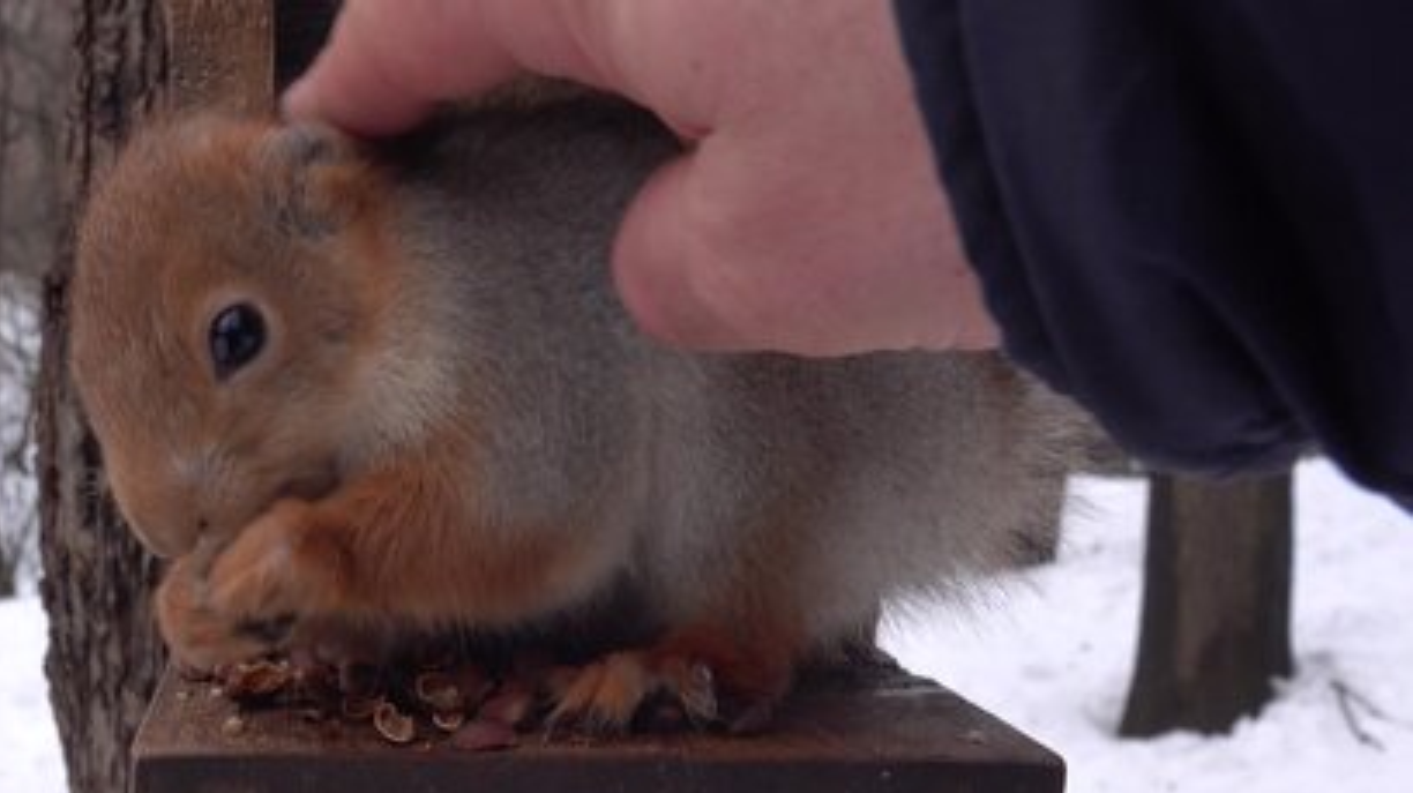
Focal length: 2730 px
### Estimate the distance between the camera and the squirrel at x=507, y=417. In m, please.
0.522m

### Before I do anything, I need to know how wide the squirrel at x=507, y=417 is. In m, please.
0.108m

